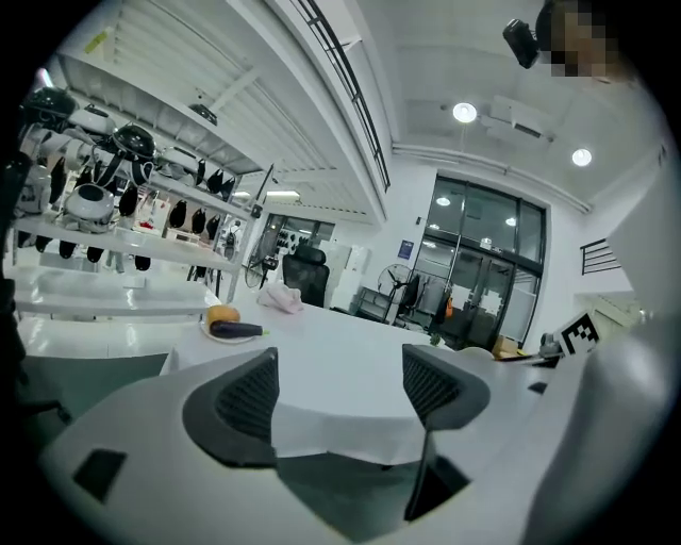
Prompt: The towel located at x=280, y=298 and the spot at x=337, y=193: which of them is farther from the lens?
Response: spot at x=337, y=193

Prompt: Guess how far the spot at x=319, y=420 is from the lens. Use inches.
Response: 9.0

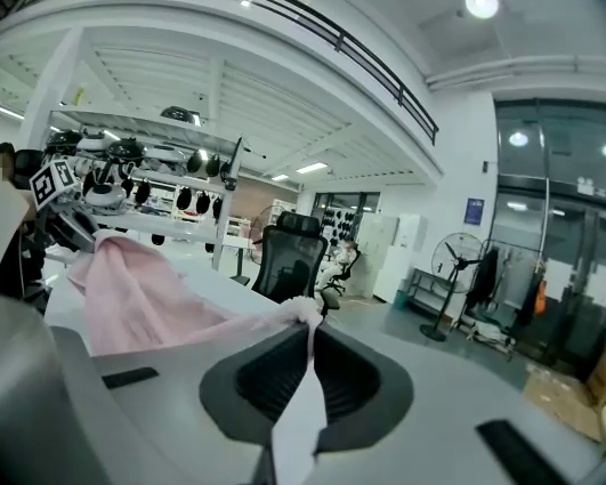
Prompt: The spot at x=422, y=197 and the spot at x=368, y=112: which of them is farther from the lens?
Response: spot at x=422, y=197

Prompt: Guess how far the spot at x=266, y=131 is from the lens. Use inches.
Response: 114.4

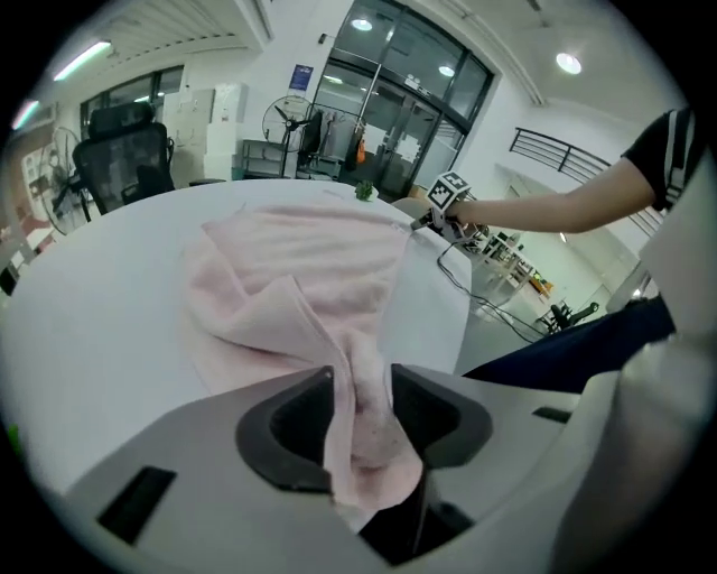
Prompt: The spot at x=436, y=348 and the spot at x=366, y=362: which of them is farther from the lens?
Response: spot at x=436, y=348

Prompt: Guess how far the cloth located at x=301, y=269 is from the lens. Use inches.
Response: 8.6

